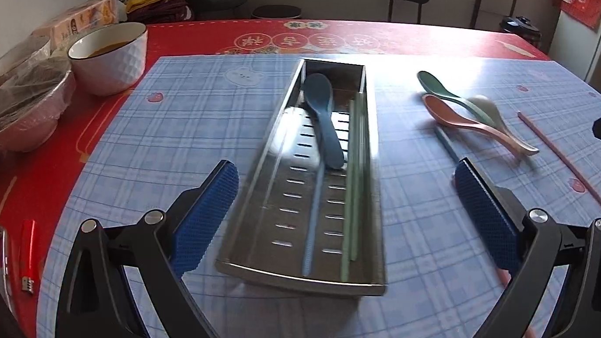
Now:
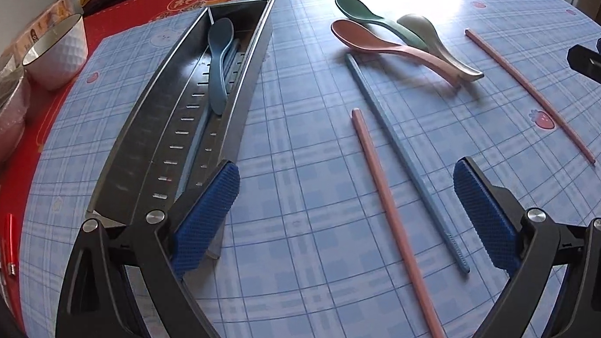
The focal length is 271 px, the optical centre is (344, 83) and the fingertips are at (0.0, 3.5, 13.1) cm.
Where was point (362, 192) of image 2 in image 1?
[469, 237]
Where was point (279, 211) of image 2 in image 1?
[410, 254]
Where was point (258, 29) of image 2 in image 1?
[366, 94]
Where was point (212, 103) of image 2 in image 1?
[328, 157]
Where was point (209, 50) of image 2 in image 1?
[305, 102]
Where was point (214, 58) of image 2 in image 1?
[319, 112]
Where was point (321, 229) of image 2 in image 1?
[445, 266]
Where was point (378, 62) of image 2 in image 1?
[459, 136]
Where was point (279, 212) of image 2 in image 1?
[410, 255]
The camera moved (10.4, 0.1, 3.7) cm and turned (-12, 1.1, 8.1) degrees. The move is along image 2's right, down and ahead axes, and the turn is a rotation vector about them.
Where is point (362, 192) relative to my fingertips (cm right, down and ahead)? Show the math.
Same point in image 1: (469, 237)
Lens distortion: too large to triangulate
Depth by eye ~ 16.8 cm
Right of the camera ~ 1.1 cm
Down from the camera ~ 7.2 cm
Offset = (right, down, depth) - fingertips = (1.1, 7.2, 16.8) - (0.0, 3.5, 13.1) = (1.1, 3.7, 3.7) cm
Between the fingers? no
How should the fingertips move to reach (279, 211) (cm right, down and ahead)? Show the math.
Same point in image 1: (410, 254)
Lens distortion: too large to triangulate
Depth by eye ~ 15.6 cm
Right of the camera ~ -4.2 cm
Down from the camera ~ 8.2 cm
Offset = (right, down, depth) - fingertips = (-4.2, 8.2, 15.6) - (0.0, 3.5, 13.1) = (-4.2, 4.7, 2.5) cm
Between the fingers? no
